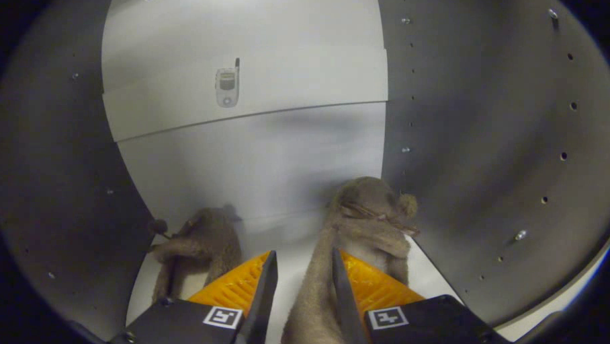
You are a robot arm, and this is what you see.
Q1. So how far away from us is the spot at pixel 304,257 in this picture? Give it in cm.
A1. 21.3 centimeters

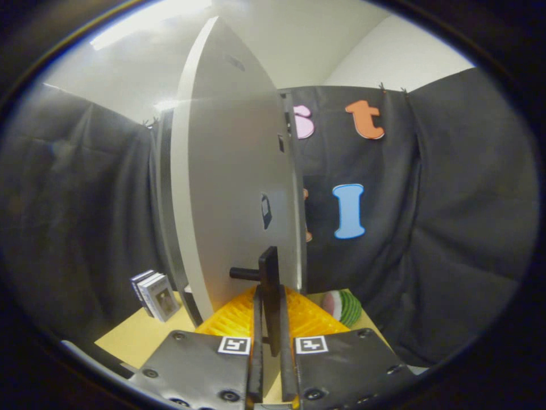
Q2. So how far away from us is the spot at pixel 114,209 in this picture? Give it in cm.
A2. 75.0 centimeters

